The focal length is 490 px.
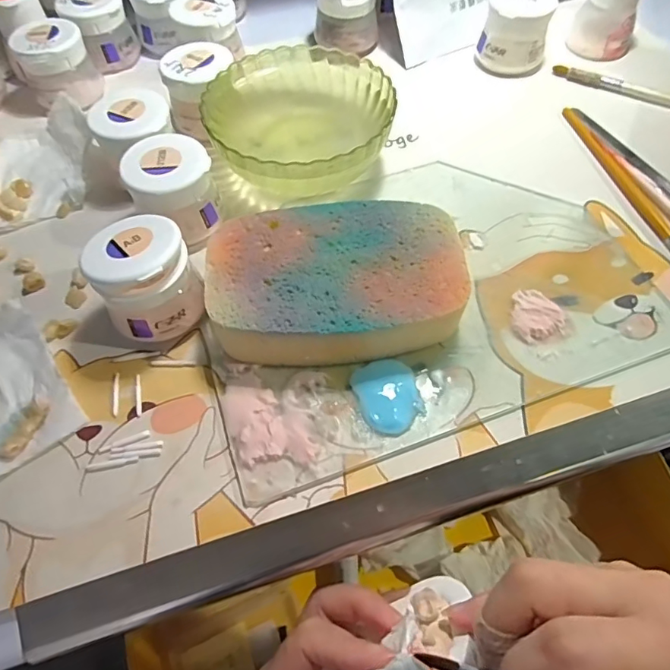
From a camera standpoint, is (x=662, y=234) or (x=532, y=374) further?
(x=662, y=234)

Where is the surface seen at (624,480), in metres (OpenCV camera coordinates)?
(0.244, 0.123, 0.413)

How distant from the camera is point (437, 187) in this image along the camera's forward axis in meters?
0.34

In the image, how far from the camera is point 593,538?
0.40 metres

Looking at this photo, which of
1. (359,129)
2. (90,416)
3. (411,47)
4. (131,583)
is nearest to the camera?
(131,583)

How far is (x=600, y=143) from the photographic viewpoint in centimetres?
35.5

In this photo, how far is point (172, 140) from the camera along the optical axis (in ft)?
0.96

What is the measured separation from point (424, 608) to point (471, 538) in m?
0.20

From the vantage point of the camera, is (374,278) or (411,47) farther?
(411,47)

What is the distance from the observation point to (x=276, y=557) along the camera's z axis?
0.24 m

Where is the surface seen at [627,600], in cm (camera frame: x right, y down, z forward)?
(9.8, 8.8, 16.3)

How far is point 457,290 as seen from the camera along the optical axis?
0.818 feet

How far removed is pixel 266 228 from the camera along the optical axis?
0.27 metres

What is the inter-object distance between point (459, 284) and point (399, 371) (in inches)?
2.17

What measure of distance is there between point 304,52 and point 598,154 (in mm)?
223

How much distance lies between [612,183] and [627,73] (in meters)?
0.16

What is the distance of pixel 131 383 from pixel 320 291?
0.376ft

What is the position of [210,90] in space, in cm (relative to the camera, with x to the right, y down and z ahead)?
(-8.1, -16.1, 32.2)

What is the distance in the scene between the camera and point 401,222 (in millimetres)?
275

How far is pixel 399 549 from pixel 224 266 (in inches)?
10.26

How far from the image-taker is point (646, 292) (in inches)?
11.37

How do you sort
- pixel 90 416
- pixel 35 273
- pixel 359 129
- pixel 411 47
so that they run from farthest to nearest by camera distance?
pixel 411 47, pixel 359 129, pixel 35 273, pixel 90 416

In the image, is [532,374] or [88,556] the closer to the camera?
[88,556]
